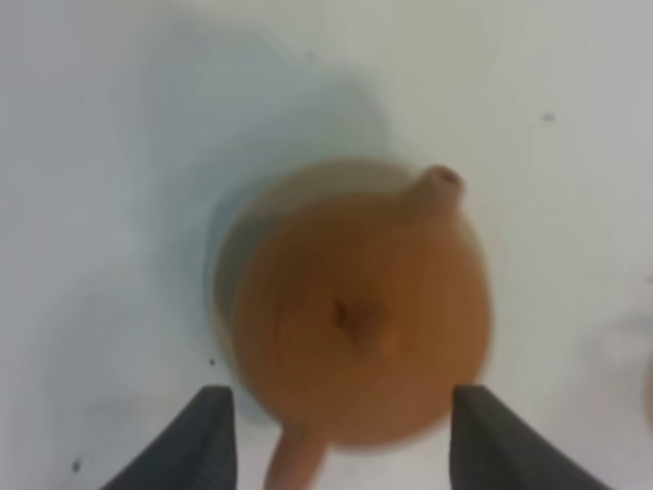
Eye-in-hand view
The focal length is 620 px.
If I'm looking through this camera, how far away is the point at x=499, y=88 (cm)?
23.5 centimeters.
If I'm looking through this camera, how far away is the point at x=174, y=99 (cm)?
23.5 centimeters.
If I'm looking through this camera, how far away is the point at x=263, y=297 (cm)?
21.7 centimeters.
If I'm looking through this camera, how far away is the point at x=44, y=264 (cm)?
24.1 centimeters.
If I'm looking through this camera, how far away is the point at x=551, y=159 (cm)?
24.0 centimeters.
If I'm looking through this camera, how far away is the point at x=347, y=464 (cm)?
26.0 centimeters.
